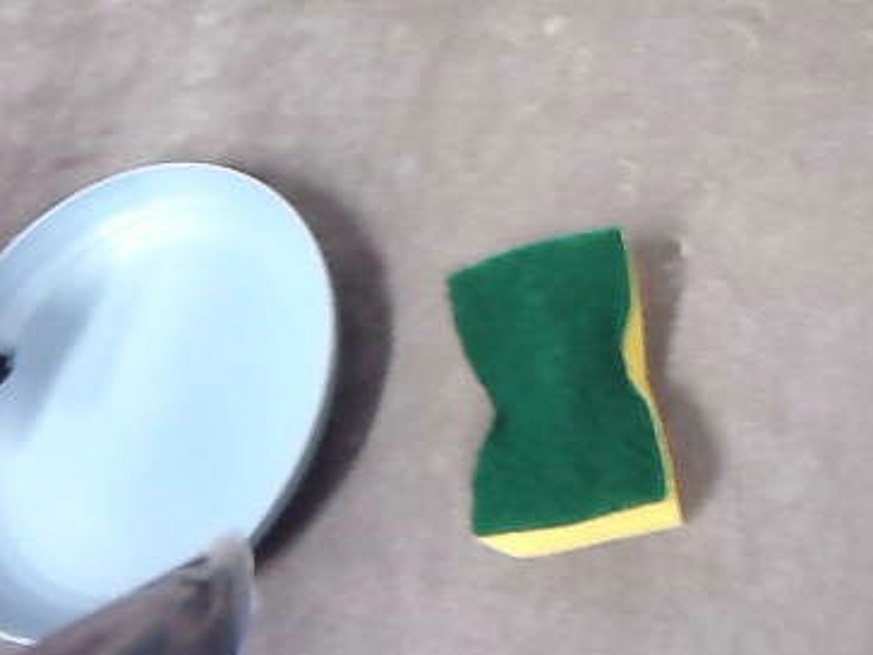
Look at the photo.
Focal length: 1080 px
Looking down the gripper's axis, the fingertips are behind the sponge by 19 cm.
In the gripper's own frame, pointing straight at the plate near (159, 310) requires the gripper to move down.
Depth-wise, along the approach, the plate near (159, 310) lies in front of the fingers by 32 cm.
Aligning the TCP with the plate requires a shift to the left.
